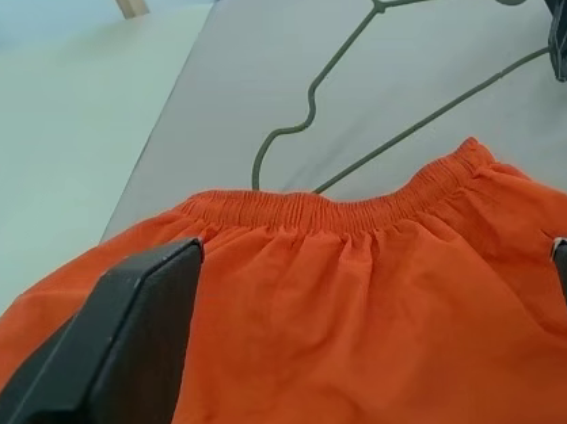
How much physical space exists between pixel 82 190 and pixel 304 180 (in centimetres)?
23.5

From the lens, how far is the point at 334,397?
0.264m

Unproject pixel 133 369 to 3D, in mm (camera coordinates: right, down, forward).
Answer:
(-20, 21, 71)

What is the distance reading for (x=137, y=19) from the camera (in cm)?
81.1

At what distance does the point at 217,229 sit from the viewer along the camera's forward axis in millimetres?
371

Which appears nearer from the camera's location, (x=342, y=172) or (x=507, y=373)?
(x=507, y=373)

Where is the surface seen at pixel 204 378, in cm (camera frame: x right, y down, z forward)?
(-4.3, 9.2, 29.4)

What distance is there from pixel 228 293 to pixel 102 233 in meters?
0.189

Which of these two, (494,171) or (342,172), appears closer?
(494,171)

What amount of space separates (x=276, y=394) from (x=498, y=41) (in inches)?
14.61

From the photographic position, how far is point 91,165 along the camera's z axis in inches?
21.87

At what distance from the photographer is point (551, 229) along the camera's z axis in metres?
0.280

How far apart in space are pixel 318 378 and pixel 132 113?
0.427 metres

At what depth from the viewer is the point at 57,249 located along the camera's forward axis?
0.475m

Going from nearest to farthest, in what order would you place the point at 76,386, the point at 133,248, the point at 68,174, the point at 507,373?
the point at 76,386 < the point at 507,373 < the point at 133,248 < the point at 68,174

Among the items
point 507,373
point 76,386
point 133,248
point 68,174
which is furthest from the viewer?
point 68,174

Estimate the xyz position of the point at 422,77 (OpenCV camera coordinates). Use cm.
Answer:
(12.3, -11.9, 46.6)

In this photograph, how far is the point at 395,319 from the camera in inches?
10.88

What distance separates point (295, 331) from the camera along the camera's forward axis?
297 mm

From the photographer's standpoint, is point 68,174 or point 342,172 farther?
point 68,174

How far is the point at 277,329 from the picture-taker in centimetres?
30.2

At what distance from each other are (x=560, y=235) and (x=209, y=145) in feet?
1.068

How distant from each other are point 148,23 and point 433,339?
2.212 ft
